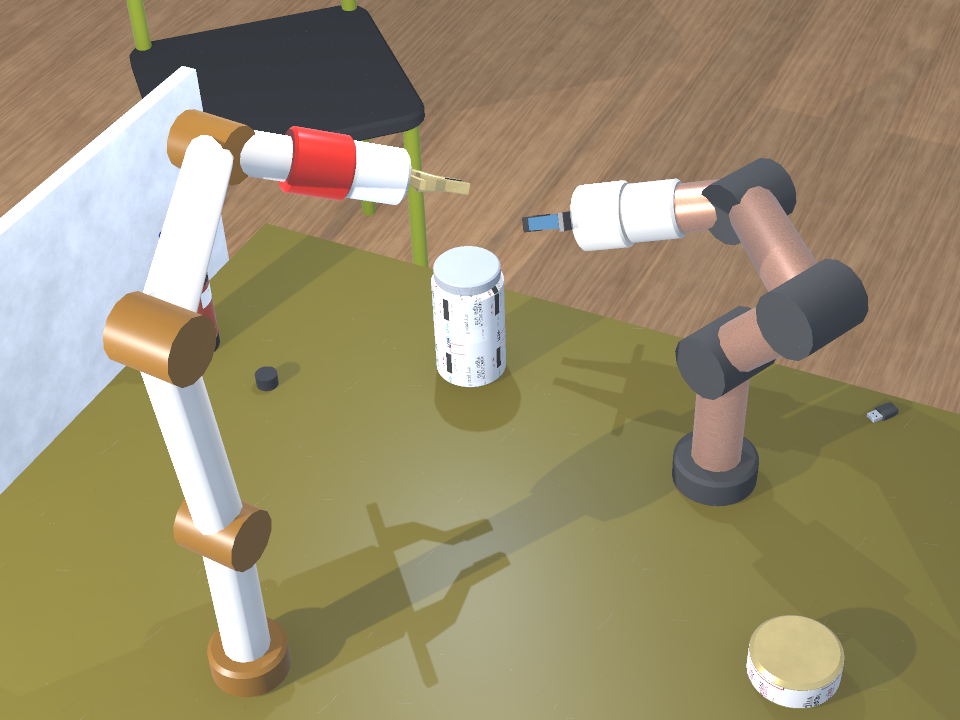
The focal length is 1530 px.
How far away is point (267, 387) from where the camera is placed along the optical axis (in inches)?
67.51

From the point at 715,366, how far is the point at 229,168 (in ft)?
1.593

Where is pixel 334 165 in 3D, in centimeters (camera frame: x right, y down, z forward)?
(-13.5, -18.0, 142.0)

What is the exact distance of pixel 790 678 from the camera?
1358 mm

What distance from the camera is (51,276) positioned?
1717mm

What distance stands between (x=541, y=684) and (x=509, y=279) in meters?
1.594

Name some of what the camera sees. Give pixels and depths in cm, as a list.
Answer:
- can (795,661): 137.1 cm
- cap (266,378): 171.2 cm

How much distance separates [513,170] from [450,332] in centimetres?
159.8

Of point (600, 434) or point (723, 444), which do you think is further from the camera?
point (600, 434)

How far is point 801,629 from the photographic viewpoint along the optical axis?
139.8cm

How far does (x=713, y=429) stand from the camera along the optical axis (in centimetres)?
151.6

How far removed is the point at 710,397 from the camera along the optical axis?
147.1cm

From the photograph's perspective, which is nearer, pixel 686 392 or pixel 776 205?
pixel 776 205

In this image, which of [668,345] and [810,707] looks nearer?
[810,707]

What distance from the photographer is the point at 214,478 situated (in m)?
1.229

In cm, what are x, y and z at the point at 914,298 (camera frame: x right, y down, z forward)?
(81.0, -11.5, 285.2)

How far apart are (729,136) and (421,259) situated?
0.898 metres

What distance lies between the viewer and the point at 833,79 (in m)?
3.444
